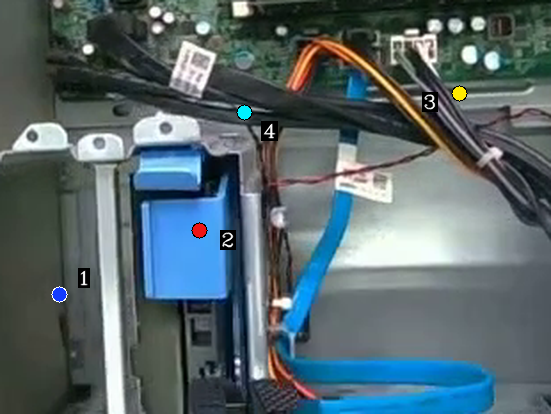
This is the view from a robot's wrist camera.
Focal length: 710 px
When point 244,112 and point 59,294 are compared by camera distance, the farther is point 59,294.
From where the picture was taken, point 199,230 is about 0.18 m away.
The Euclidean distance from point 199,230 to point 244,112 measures 0.09 m.
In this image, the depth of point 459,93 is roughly 0.32 m.
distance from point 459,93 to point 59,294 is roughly 0.20 m
